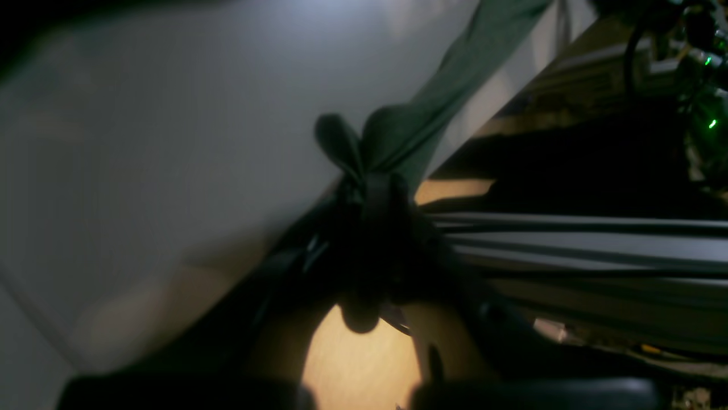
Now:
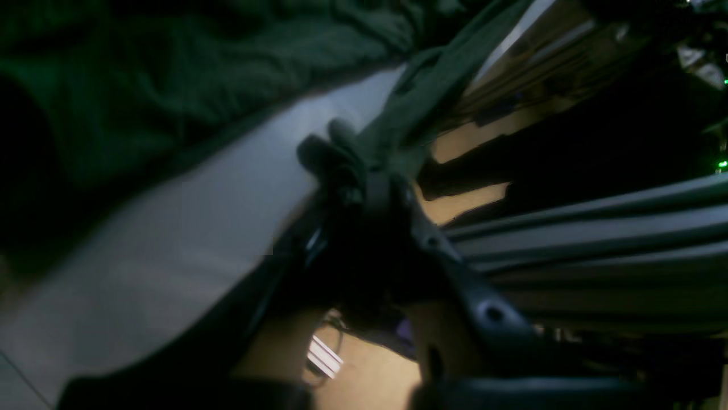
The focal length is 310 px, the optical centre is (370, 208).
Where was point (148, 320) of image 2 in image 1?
[220, 234]
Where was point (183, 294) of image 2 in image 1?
[266, 209]
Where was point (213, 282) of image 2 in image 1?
[301, 203]
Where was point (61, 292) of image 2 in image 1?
[110, 161]
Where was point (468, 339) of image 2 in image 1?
on the gripper
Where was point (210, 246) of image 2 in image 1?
[306, 154]
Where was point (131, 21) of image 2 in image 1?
out of view
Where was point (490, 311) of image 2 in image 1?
on the gripper
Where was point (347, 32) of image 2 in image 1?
out of view
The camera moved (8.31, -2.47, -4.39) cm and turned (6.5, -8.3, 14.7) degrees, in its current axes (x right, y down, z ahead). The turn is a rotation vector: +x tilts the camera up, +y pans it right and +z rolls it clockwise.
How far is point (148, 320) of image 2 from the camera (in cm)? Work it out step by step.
In image 1: (220, 234)
Lens distortion: small
Corrected for the turn = (220, 234) rotated by (-6.5, 8.3, -14.7) degrees = (284, 298)
Shift in x = 284 - 148 = 136 px
Pixels from centre = 284 - 370 = -86 px
Depth = (focal length * move right - pixels from centre * move ahead) / shift = (310 * 8.31 - (-86) * (-4.39)) / 136 = (2576.1 - 377.54) / 136 = 2198.56 / 136 = 16.2 cm
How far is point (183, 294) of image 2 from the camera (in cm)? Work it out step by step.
In image 1: (266, 209)
Lens distortion: small
Corrected for the turn = (266, 209) rotated by (-6.5, 8.3, -14.7) degrees = (321, 263)
Shift in x = 321 - 183 = 138 px
Pixels from centre = 321 - 370 = -49 px
Depth = (focal length * move right - pixels from centre * move ahead) / shift = (310 * 8.31 - (-49) * (-4.39)) / 138 = (2576.1 - 215.11) / 138 = 2360.99 / 138 = 17.1 cm
